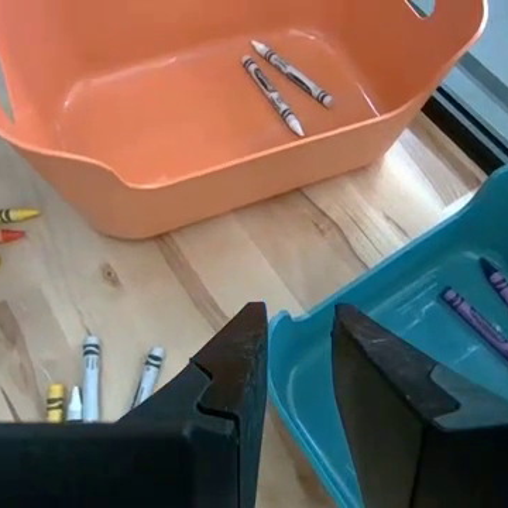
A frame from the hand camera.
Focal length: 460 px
Can you confirm the jaws are lined up with the white crayon seen at [261, 82] to within 40 mm?
Answer: no
Estimate the straight-line distance from the gripper tips to the yellow-brown crayon seen at [55, 390]. Use millimetres. Answer in a sentence.
Answer: From the fingertips, the distance to the yellow-brown crayon seen at [55, 390] comes to 205 mm.
tool tip to the yellow crayon seen at [7, 216], distance please
Use millimetres. Answer in a sentence.
Answer: The distance separating the yellow crayon seen at [7, 216] from the fingertips is 270 mm.
Give the along-axis distance from the fingertip plane to the white crayon seen at [261, 82]. Use millimetres. Answer in a sentence.
Answer: For the fingertips to be even with the white crayon seen at [261, 82], the arm must advance 297 mm.
